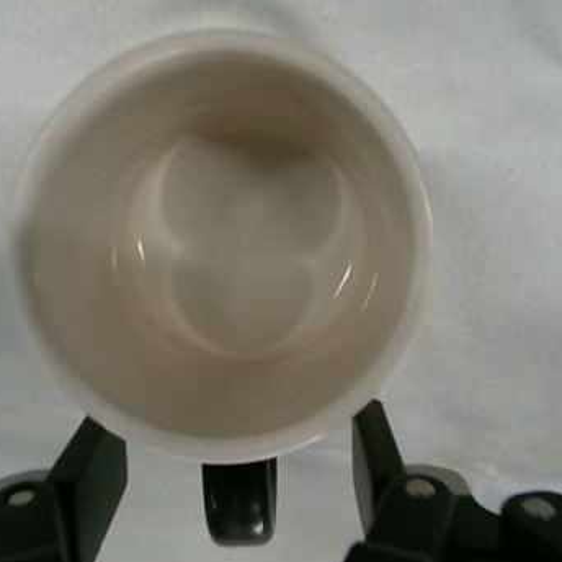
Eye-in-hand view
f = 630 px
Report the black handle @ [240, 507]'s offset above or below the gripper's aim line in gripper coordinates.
down 3.4 centimeters
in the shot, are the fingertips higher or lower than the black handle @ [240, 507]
higher
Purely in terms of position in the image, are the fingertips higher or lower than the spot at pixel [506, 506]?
higher
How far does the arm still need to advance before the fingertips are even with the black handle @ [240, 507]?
approx. 1.7 centimeters
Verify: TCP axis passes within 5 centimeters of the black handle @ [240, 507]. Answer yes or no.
yes
